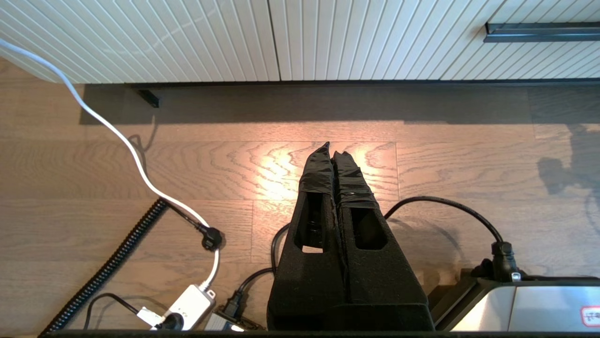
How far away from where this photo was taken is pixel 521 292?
0.380 metres

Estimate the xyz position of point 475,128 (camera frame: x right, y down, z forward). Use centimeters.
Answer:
(39.2, -10.0, 68.7)

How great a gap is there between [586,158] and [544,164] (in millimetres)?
90

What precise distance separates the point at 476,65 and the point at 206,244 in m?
0.588

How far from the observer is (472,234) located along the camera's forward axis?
2.091ft

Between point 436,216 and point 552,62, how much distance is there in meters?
0.340

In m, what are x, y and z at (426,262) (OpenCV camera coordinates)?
(0.259, 0.184, 0.628)

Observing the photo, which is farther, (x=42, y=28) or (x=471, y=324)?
(x=42, y=28)

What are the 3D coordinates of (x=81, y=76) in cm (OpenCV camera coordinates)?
(-40.4, -17.7, 56.0)

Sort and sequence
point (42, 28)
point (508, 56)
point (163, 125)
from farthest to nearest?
point (163, 125), point (508, 56), point (42, 28)

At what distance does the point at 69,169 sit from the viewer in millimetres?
669

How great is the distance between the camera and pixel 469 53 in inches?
19.45

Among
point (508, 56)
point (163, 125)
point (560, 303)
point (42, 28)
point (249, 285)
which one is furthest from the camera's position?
point (163, 125)

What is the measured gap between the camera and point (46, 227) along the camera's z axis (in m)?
0.651

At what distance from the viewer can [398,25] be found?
0.428 metres

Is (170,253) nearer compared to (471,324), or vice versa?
(471,324)

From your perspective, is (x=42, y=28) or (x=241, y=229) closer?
(x=42, y=28)

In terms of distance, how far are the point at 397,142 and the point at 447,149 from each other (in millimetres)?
110

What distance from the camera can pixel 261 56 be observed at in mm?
499

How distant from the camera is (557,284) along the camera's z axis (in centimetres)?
38.1

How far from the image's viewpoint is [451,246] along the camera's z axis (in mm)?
633

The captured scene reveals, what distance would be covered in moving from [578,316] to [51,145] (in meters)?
0.977

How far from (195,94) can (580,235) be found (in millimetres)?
880
